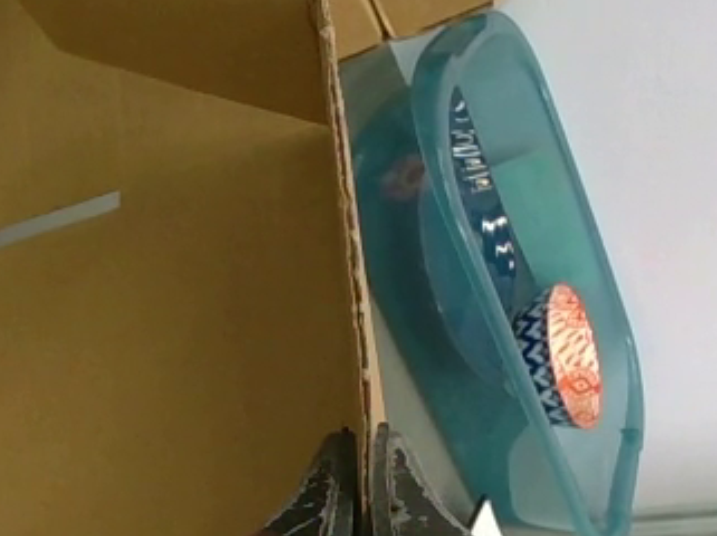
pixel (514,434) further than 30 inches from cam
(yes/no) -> No
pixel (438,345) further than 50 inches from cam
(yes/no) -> No
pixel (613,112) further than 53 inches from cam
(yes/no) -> No
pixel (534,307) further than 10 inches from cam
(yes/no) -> Yes
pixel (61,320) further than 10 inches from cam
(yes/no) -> No
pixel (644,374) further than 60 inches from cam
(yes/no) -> No
